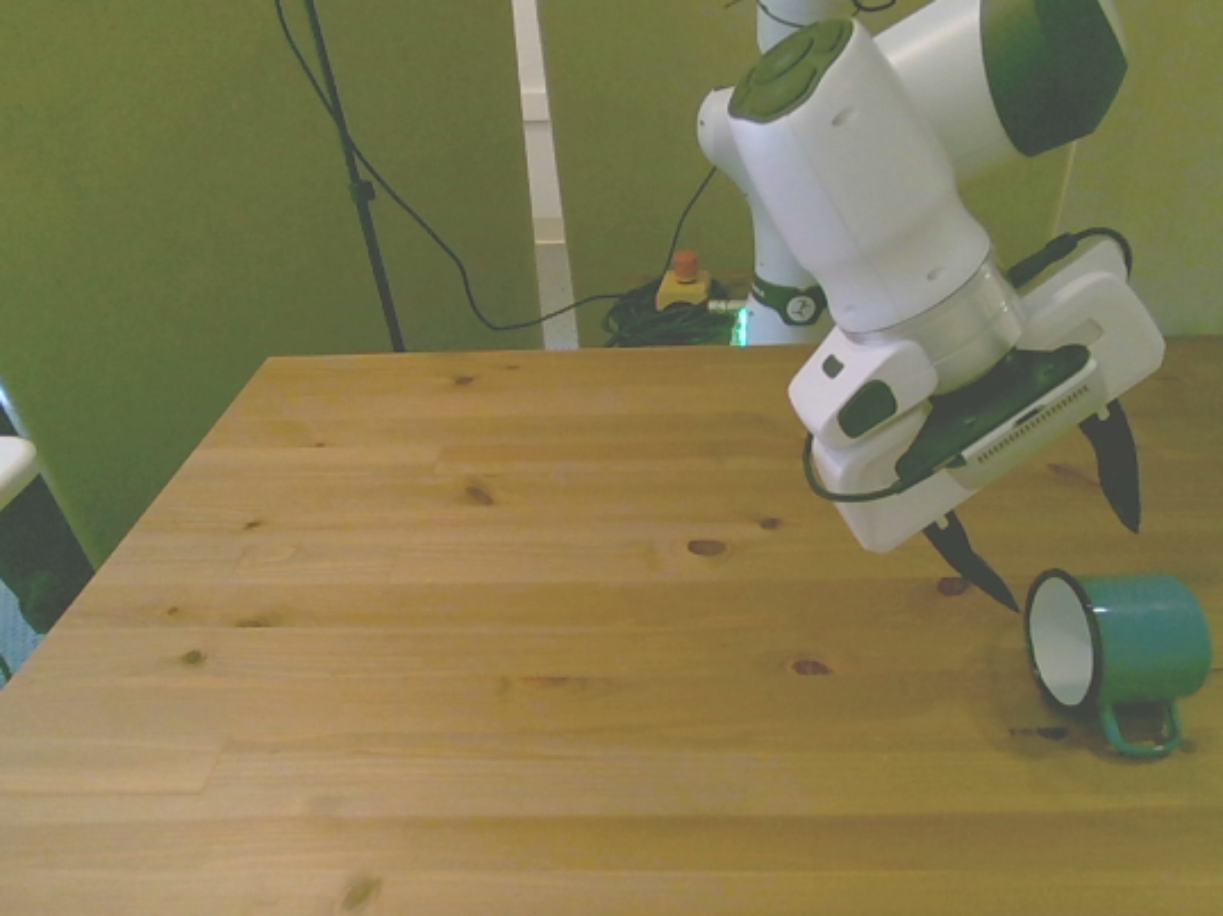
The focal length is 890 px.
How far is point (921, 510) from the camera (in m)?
0.497
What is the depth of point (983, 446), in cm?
48.8
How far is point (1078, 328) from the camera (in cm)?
47.3
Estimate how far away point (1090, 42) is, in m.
0.417
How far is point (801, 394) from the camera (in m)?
0.495
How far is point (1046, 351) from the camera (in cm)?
47.5
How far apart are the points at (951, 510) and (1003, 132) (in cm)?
20.5
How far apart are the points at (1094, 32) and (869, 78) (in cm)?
11.7
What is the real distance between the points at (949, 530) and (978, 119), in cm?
22.5
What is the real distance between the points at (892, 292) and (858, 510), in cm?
12.6
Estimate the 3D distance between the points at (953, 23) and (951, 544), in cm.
28.0
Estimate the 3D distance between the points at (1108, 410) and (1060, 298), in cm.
8.1
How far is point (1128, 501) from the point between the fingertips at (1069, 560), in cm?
5.1
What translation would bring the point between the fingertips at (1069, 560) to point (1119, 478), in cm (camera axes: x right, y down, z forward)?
1.5, -5.3, -3.0
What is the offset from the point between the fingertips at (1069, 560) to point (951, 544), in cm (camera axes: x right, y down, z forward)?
-8.3, -1.4, -3.1
